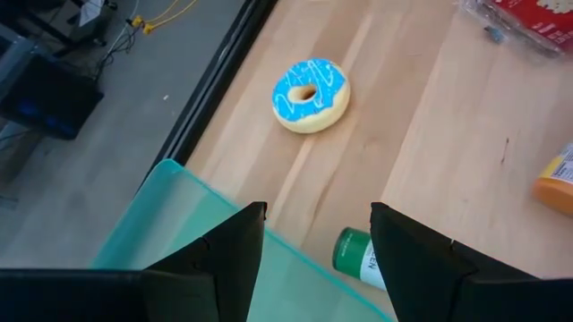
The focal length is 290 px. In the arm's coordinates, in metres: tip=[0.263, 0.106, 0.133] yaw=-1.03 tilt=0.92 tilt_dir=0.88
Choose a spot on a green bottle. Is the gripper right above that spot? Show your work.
Green bottle: at (359, 255)
Where the gripper would land: (378, 268)
Offset right in the image ≈ -0.006 m
Offset up in the image ≈ 0.005 m
Image right, in the arm's axes = (cos(yaw), sin(yaw)) = (cos(-1.03), sin(-1.03)) = (0.515, -0.857)
Image up, in the arm's axes = (-sin(yaw), cos(yaw)) = (0.857, 0.515)
Move = offset right · image right + offset up · image up = -0.006 · (0.515, -0.857) + 0.005 · (0.857, 0.515) = (0.001, 0.008) m
Goal = tip + move = (0.263, 0.106) + (0.001, 0.008) = (0.264, 0.114) m
Distance to move = √(0.001² + 0.008²) = 0.008 m
Lined up (within 0.02 m)? 0.008 < 0.02, so yes
